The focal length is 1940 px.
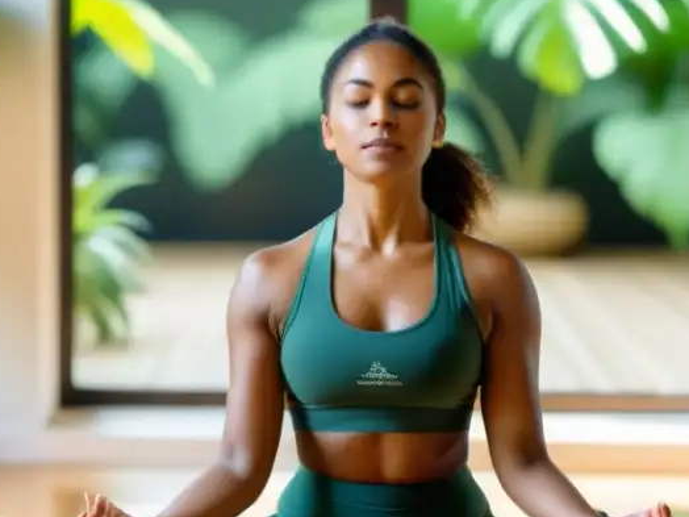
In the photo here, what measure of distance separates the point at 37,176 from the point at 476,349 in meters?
2.02

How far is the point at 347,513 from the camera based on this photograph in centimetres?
279

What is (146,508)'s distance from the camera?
4.01m

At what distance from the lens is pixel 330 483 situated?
2796 millimetres

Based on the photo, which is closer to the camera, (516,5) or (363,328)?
(363,328)

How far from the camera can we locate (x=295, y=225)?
4848 millimetres

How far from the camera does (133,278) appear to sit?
16.0 ft

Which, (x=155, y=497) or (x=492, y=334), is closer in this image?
(x=492, y=334)

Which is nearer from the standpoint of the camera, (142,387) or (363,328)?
(363,328)

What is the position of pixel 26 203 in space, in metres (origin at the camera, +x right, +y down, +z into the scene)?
(-0.74, -0.13, 4.54)

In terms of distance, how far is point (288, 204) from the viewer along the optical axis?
15.8ft

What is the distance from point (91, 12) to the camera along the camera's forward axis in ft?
15.3

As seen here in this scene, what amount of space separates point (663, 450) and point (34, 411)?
1.46 meters

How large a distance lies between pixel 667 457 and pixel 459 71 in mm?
1056

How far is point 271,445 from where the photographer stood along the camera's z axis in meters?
2.79

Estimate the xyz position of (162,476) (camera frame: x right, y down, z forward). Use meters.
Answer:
(-0.41, 0.49, 4.33)

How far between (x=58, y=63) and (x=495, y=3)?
106cm

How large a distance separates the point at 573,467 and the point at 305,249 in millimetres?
1782

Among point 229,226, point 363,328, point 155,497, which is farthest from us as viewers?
point 229,226

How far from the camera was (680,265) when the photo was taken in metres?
4.77

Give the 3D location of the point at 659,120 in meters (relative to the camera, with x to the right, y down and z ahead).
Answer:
(0.77, -0.34, 4.74)

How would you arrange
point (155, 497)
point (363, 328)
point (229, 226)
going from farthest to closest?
point (229, 226) > point (155, 497) > point (363, 328)

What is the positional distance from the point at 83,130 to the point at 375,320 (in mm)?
2185
